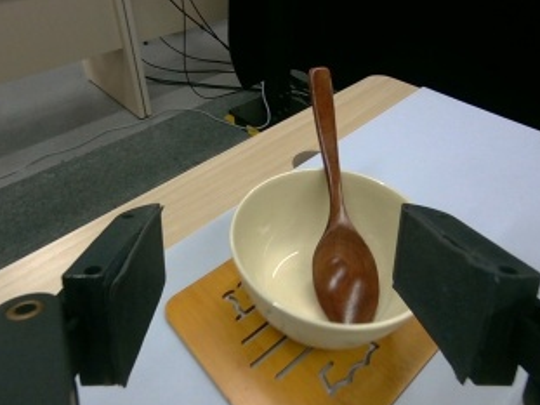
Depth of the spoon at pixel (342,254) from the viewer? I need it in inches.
9.4 in
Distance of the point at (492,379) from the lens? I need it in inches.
3.0 in
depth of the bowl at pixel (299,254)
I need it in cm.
27.9 cm
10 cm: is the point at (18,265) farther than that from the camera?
yes
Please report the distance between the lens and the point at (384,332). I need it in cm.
19.0 cm
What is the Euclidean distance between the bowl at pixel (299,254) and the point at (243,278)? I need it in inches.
3.4 in
